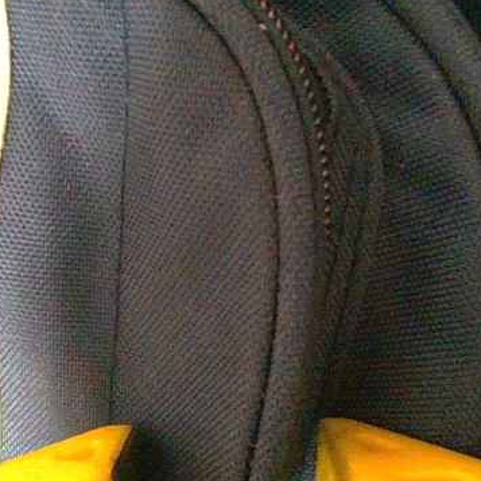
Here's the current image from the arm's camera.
Is the zipper track less than 0.05 meters from the gripper's fingertips?
1. No 2. Yes
Answer:
1. No
